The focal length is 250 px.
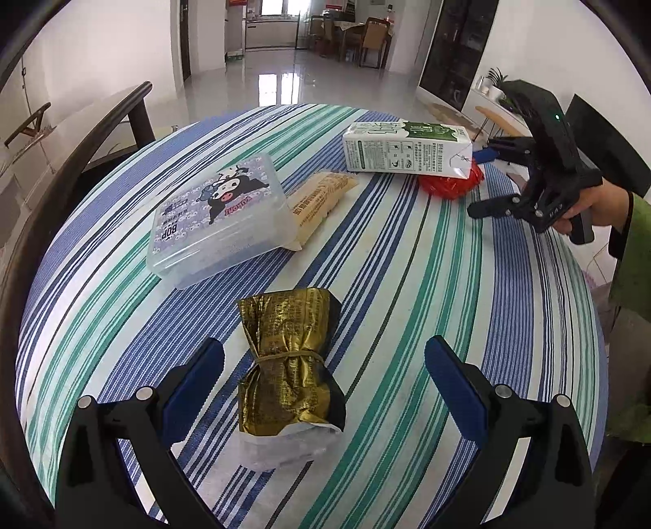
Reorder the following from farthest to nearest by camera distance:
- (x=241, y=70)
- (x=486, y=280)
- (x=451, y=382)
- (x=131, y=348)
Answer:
(x=241, y=70) → (x=486, y=280) → (x=131, y=348) → (x=451, y=382)

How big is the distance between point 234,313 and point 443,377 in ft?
0.39

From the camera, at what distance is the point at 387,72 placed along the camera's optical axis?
2751 millimetres

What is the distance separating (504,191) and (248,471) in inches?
16.15

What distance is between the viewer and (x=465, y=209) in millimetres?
231

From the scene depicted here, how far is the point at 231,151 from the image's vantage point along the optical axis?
0.24 metres

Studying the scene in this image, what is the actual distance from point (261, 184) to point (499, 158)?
283 mm

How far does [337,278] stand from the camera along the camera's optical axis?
16.4cm

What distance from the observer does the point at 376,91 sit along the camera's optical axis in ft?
6.33

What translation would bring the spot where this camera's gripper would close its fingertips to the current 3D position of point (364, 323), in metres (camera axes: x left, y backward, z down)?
(-0.024, -0.018, -0.004)

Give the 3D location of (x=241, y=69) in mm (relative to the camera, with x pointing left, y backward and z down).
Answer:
(1039, -2180, -2508)

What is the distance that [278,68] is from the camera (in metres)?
2.22

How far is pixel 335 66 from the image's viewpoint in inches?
101.12

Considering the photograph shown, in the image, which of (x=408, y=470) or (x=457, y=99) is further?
(x=457, y=99)

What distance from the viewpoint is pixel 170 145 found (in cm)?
24.6

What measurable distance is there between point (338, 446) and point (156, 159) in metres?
0.33

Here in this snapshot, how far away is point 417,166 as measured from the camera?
21.3cm

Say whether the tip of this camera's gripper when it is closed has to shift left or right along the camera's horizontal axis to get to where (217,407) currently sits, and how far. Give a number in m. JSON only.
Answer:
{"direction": "left", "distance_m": 0.057}

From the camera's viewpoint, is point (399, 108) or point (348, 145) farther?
point (399, 108)

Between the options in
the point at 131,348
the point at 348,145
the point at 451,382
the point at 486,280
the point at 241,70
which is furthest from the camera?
the point at 241,70

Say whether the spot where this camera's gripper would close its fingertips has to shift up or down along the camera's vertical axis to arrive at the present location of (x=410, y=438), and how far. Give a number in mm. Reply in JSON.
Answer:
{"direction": "down", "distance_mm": 58}

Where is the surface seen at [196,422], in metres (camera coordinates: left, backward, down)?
(0.069, -0.103, 0.081)

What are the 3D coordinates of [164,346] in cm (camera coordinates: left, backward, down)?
(9.7, -12.2, 4.4)

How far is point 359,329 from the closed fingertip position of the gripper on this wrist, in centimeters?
2.5

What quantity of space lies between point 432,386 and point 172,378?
0.447 feet

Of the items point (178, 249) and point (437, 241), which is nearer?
point (178, 249)

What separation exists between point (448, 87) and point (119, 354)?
116.35 inches
